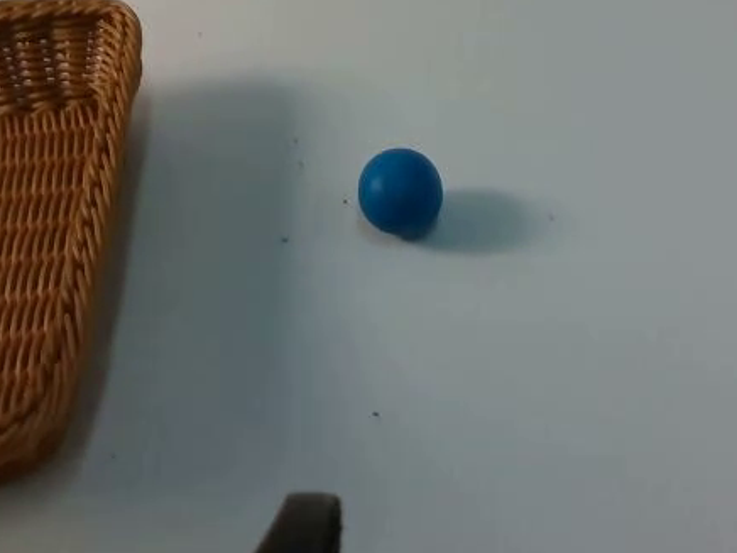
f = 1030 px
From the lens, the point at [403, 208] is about 49.3 centimetres away.
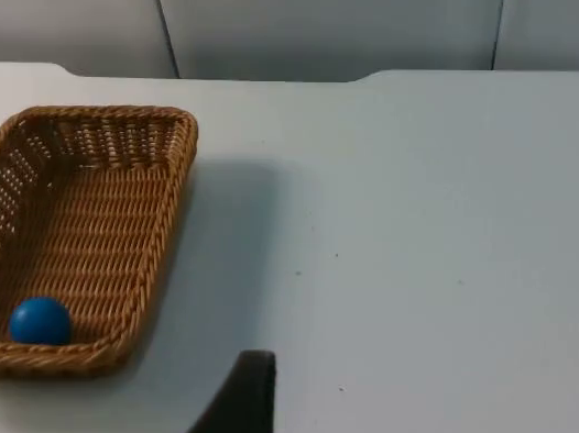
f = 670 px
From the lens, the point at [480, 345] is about 50.0 centimetres away.
